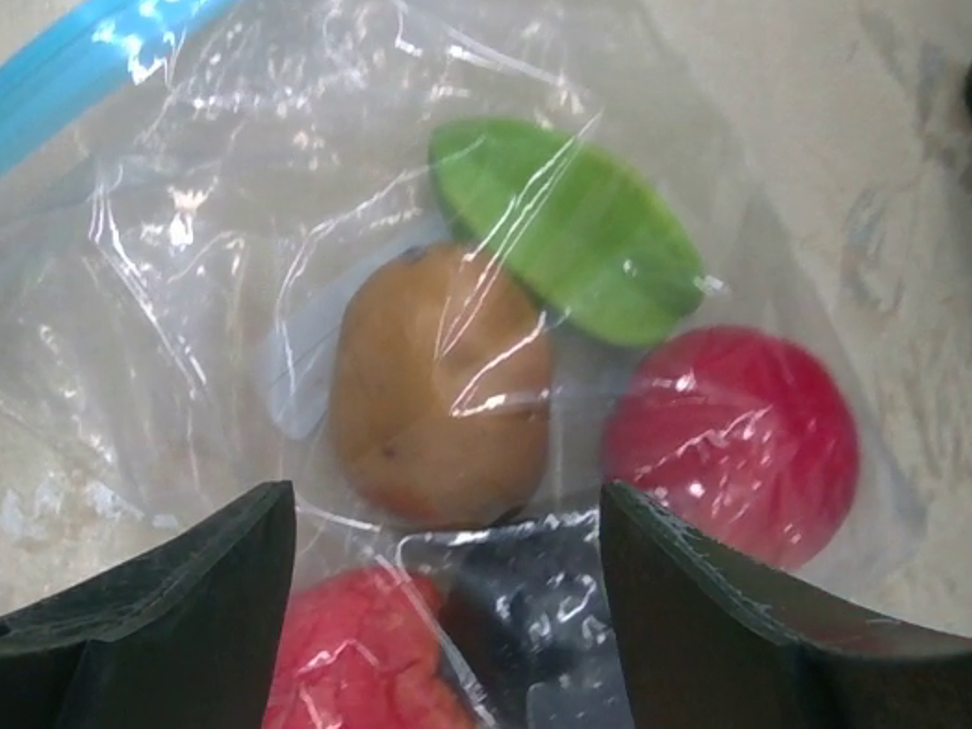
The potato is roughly 6.1cm across.
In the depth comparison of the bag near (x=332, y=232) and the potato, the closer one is the potato.
